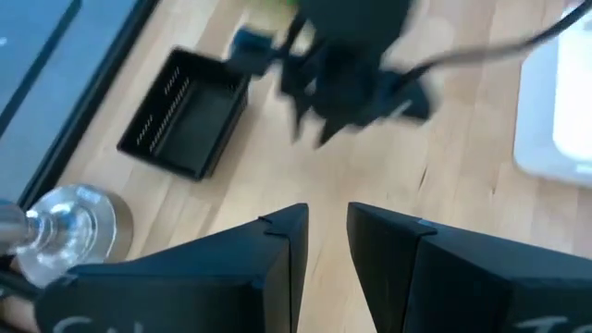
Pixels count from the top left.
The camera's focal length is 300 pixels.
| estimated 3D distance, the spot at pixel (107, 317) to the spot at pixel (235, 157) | 38.0 cm |
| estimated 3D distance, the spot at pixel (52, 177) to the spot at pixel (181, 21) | 30.2 cm |
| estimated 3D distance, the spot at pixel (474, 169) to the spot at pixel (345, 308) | 24.8 cm |
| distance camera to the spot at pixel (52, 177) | 39.6 cm |
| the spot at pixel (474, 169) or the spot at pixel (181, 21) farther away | The spot at pixel (181, 21) |
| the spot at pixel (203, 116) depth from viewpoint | 42.1 cm |
